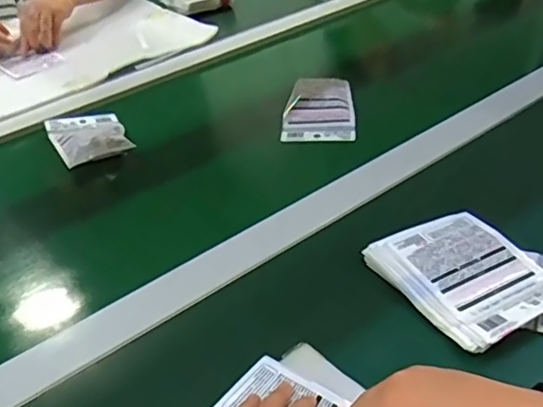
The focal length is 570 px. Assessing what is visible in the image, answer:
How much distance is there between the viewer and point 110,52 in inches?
39.32

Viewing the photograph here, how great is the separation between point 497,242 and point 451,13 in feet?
3.16

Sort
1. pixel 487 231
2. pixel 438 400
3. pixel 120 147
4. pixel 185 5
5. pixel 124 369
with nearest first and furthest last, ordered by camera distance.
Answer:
pixel 438 400 < pixel 124 369 < pixel 487 231 < pixel 120 147 < pixel 185 5

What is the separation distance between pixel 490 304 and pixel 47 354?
15.23 inches

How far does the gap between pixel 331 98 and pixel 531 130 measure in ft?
0.85

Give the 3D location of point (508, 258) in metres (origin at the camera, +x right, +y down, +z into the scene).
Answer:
(0.217, 0.050, 0.521)

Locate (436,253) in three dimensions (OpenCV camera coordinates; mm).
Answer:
(154, 47, 531)

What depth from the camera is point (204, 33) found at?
3.279ft

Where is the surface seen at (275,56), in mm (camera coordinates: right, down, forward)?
(14, -492, 1956)

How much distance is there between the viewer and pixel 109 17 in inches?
44.68

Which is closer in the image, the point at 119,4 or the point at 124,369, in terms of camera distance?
the point at 124,369

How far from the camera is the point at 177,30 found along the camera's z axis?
103.1cm

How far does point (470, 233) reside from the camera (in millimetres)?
546

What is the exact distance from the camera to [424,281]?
50.6 cm

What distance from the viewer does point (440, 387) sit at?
34.7 centimetres

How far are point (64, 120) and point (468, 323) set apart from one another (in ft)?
2.00

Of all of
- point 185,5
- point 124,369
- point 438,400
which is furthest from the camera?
point 185,5

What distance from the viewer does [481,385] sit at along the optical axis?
354 millimetres

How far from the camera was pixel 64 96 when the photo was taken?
0.88m

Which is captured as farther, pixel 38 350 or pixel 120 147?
pixel 120 147

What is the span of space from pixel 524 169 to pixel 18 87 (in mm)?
745

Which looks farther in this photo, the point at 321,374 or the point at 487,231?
the point at 487,231

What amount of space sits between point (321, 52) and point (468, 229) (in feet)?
4.68
